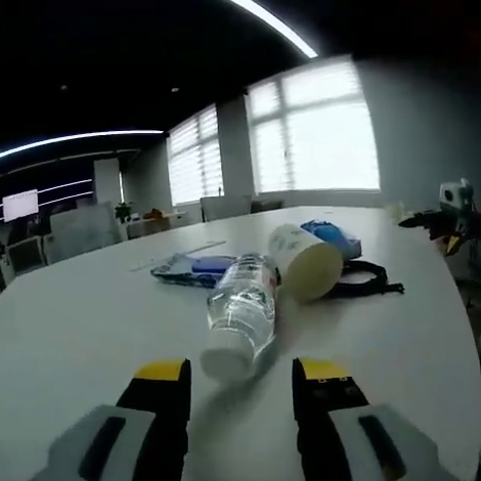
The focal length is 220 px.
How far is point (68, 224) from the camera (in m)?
1.008
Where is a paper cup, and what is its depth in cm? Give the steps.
Position in the image: (308, 261)
Edges: (287, 289), (315, 237)
Apparent size = sqrt((315 - 287)^2 + (289 - 237)^2) = 59 px
Real size ≈ 6.2 cm
Distance = focal length * real size / apparent size = 220 * 6.2 / 59 = 23.1 cm
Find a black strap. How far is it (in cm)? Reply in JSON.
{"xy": [377, 286], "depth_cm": 24.2}
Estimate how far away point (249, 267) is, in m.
0.220
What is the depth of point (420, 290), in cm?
22.4
